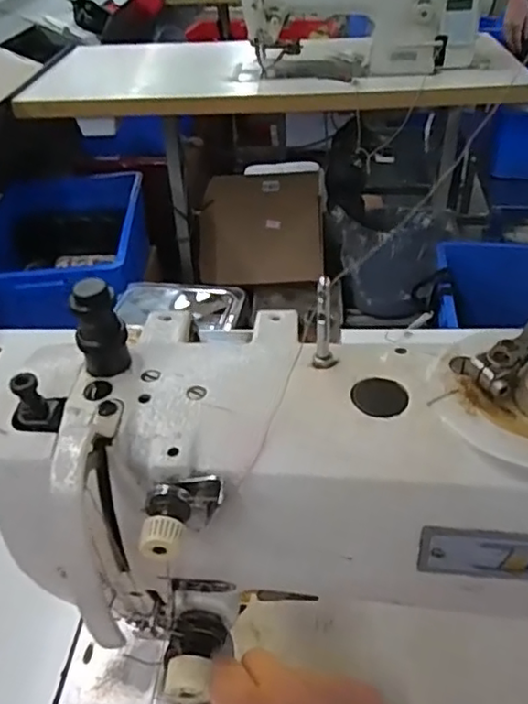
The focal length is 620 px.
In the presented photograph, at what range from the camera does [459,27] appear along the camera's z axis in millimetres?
1293

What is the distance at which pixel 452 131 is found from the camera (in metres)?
1.58

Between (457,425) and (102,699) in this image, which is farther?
(102,699)

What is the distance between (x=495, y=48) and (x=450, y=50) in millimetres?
152

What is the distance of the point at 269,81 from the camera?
1.47 meters

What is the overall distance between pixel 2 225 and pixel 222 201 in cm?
59.2

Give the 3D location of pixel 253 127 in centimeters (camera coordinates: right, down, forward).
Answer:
(-4.6, -94.4, 257.2)

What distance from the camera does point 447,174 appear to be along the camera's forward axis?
163.6 centimetres

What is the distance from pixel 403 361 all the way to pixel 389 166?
2.47 metres

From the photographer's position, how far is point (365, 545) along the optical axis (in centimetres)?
22.9

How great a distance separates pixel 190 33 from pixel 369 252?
1.60 metres

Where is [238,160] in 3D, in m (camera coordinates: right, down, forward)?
(-0.109, -0.815, 2.606)

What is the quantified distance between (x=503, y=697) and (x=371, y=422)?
0.24m

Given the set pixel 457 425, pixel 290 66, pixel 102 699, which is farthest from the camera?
pixel 290 66

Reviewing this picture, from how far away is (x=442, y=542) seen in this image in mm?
221

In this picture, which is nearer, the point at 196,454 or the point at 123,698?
the point at 196,454

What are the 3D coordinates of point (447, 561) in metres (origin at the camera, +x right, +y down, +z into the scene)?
(0.066, 0.076, 0.224)

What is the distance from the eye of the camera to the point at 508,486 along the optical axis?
0.692 ft

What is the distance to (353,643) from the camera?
15.30 inches

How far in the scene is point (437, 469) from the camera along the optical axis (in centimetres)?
21.4

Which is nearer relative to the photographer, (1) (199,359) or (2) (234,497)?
(2) (234,497)

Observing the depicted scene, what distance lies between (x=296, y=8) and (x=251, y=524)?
1.37 m

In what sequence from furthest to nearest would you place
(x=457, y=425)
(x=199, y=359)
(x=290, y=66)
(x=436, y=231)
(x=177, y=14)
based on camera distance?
(x=177, y=14), (x=436, y=231), (x=290, y=66), (x=199, y=359), (x=457, y=425)
